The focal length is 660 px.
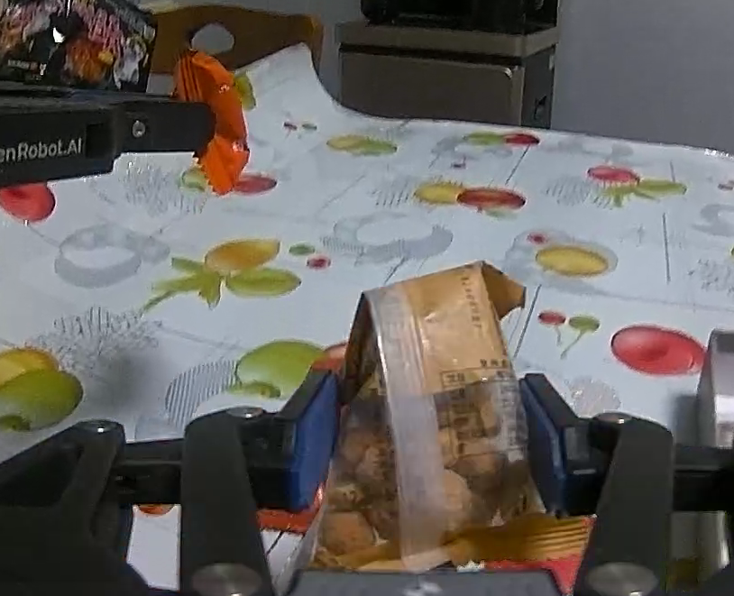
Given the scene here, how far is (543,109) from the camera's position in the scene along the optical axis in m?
1.480

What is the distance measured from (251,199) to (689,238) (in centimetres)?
39.1

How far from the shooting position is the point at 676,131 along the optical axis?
1.459 m

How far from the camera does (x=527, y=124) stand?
1.357m

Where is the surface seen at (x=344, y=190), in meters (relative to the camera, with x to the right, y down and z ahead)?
(-0.022, -0.101, 0.627)

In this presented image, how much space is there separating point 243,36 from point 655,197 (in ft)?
2.135

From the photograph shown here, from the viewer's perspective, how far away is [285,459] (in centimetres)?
9.2

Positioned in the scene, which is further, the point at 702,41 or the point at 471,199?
the point at 702,41

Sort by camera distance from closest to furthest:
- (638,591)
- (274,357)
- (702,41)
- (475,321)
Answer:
1. (638,591)
2. (475,321)
3. (274,357)
4. (702,41)

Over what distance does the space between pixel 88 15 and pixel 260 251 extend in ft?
1.350

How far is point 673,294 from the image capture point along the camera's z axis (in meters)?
0.430

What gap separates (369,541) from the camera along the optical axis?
0.400 feet

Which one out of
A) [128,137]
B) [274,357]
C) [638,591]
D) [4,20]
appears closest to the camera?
[638,591]

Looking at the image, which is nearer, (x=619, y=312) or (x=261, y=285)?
(x=619, y=312)

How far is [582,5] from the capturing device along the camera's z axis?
56.45 inches

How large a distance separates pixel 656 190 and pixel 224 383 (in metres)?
0.472

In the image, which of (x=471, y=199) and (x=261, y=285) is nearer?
(x=261, y=285)

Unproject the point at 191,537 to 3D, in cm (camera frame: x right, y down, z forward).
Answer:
(-1.9, 2.6, 6.7)

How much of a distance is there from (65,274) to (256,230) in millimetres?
162

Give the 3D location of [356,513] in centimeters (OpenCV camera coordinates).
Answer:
(-0.2, 4.2, 12.5)

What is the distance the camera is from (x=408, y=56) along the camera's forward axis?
51.59 inches

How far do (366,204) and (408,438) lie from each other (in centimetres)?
48.0

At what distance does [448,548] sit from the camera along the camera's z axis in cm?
11.6
